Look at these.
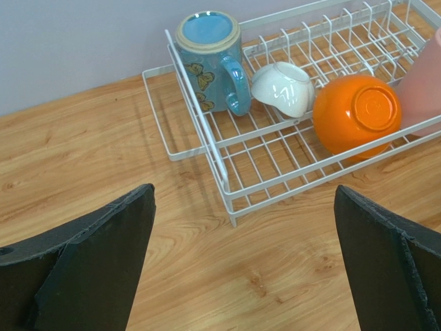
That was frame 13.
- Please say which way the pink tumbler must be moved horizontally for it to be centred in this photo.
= left
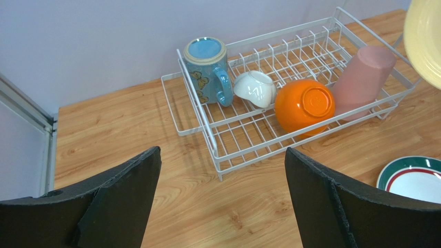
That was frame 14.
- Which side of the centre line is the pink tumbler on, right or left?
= right
